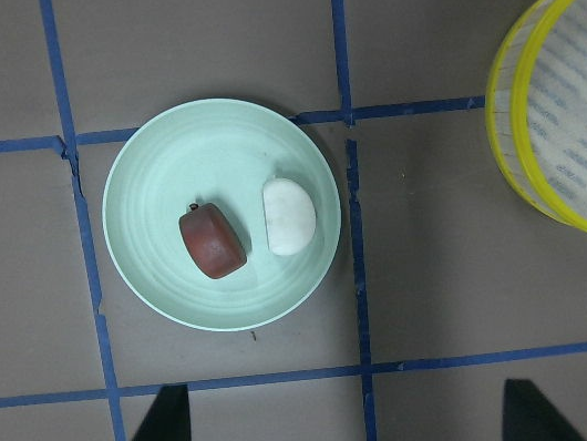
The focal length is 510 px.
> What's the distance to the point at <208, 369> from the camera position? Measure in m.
I'd say 0.486 meters.
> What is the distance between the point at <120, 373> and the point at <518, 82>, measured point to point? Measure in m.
Somewhere around 0.426 meters.
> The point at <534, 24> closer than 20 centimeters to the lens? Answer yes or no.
No.
